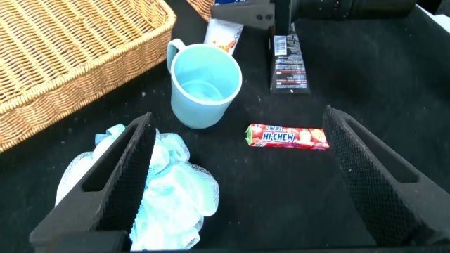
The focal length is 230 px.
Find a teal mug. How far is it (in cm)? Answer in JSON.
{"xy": [204, 69], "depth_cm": 29.2}
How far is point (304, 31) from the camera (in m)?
0.450
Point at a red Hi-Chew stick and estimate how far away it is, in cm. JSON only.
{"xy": [266, 135], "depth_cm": 32.0}
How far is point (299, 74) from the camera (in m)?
0.384
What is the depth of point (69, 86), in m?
0.250
